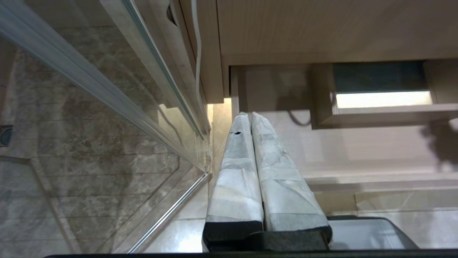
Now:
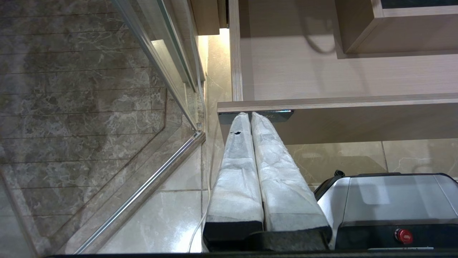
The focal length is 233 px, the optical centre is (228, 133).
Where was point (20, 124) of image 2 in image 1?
[62, 163]
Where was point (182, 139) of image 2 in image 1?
[193, 179]
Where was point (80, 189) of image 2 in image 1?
[113, 218]
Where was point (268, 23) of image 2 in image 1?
[262, 100]
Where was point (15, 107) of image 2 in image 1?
[57, 149]
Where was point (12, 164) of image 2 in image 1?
[58, 197]
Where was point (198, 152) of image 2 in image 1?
[205, 188]
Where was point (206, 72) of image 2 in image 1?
[211, 122]
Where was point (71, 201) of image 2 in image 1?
[105, 228]
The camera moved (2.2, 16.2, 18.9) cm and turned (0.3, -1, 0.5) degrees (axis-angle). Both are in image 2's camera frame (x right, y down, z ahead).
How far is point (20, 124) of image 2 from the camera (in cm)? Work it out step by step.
Match in image 1: (62, 163)
Lens distortion: small
With the camera's turn undone = (62, 163) rotated by (-0.3, 1, -0.5) degrees = (68, 165)
Disparity in x = 68 - 20 = 48 px
Pixels from centre = 68 - 228 = -160 px
Depth = (focal length * move right - pixels from centre * move ahead) / disparity = (233 * 2.2 - (-160) * 18.9) / 48 = (512.6 - (-3024)) / 48 = 3536.6 / 48 = 73.7 cm
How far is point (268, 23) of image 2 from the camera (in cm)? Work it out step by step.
Match in image 1: (262, 100)
Lens distortion: small
With the camera's turn undone = (262, 100) rotated by (-0.3, 1, -0.5) degrees = (266, 101)
Disparity in y = 101 - 23 = 78 px
Pixels from centre = 101 - 133 = -32 px
Depth = (focal length * move down - pixels from centre * move ahead) / disparity = (233 * 16.2 - (-32) * 18.9) / 78 = (3774.6 - (-604.8)) / 78 = 4379.4 / 78 = 56.1 cm
